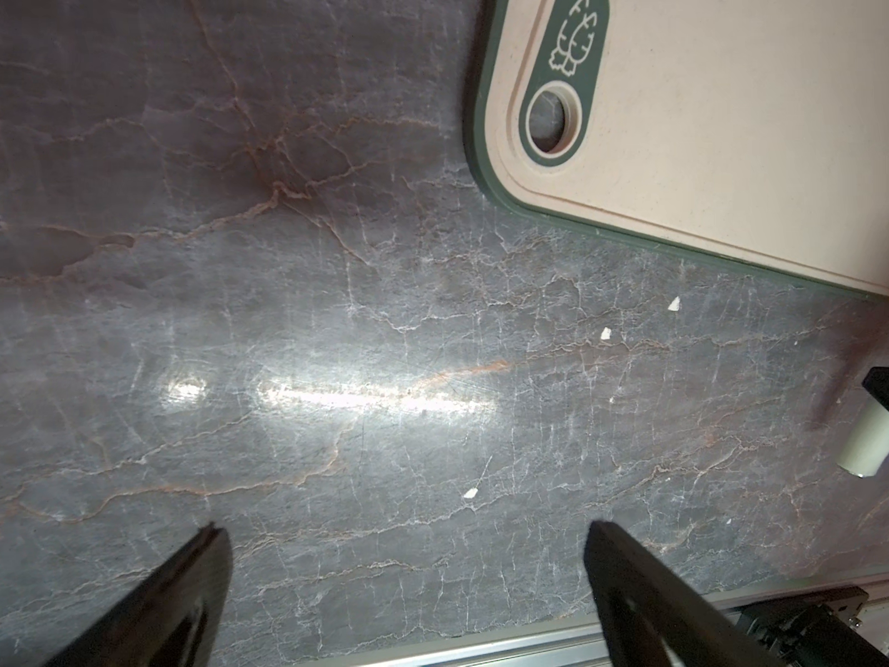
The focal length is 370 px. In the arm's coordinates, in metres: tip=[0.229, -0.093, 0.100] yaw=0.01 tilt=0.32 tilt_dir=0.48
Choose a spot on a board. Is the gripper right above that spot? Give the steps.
Board: pixel (745, 145)
Where the gripper would land: (355, 380)
Gap right in the picture ~ 0.204 m
Gap up in the picture ~ 0.102 m
Picture right, in the arm's axes = (cos(yaw), sin(yaw)) = (cos(0.01), sin(0.01)) = (1.000, 0.010)
Picture up, in the arm's axes = (-sin(yaw), cos(yaw)) = (-0.010, 1.000)
Move = gap right * picture right + gap up * picture up = 0.204 * (1.000, 0.010) + 0.102 * (-0.010, 1.000) = (0.203, 0.104) m
Target = tip + move = (0.229, -0.093) + (0.203, 0.104) = (0.432, 0.011) m
Distance to move = sqrt(0.203**2 + 0.104**2) = 0.228 m
Lined up (within 0.02 m)? 0.228 >= 0.02, so no
